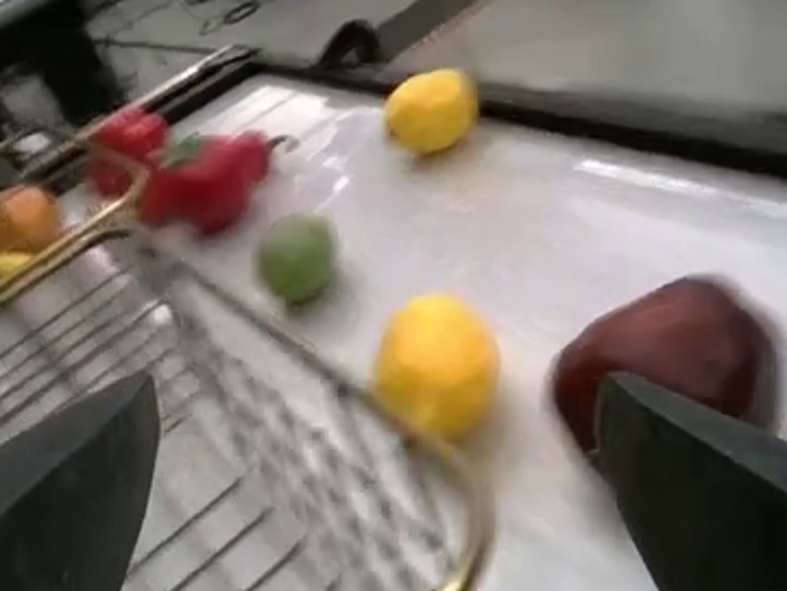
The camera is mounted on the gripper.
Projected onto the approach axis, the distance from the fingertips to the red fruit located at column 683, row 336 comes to 10.4 centimeters.
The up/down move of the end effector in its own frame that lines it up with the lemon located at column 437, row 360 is 6.5 centimeters down.
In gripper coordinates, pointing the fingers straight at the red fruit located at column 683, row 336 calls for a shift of 10.4 centimeters right and 3.5 centimeters down.
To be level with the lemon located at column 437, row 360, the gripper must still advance 14.6 centimeters.
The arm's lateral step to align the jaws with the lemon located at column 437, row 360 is 3.6 centimeters right.
